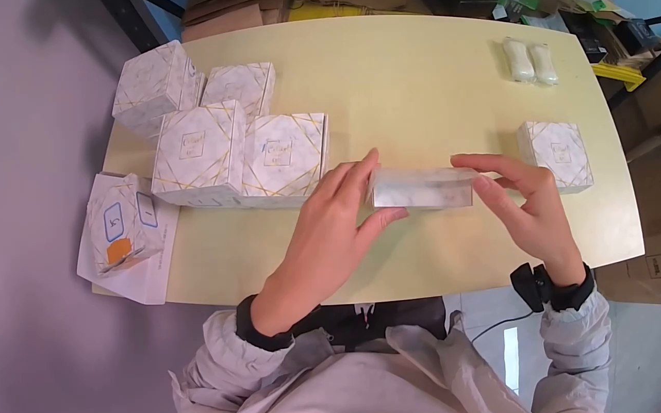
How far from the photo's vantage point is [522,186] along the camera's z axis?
10.38 inches

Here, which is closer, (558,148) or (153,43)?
(558,148)

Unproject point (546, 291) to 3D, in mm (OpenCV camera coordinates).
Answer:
(247, 103, 297)

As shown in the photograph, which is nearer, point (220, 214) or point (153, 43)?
point (220, 214)

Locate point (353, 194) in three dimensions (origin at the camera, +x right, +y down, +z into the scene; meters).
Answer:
(0.021, -0.011, 0.291)

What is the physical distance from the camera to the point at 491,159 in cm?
28.0

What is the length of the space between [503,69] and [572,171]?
0.720ft

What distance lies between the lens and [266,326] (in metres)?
0.299

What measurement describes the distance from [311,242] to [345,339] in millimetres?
339

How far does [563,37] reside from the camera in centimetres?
46.7

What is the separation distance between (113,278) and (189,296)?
5.21 inches

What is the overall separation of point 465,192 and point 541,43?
42.1 centimetres

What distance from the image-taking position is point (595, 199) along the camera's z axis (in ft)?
1.271

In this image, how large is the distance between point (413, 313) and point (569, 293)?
0.343 meters

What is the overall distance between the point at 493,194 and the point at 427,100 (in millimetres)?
253

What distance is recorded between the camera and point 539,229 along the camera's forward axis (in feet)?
0.806

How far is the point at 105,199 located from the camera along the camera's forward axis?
0.372m

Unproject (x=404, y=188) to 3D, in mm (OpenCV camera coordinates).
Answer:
(74, -18, 314)

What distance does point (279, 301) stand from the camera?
0.964ft

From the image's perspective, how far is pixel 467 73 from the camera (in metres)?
0.463
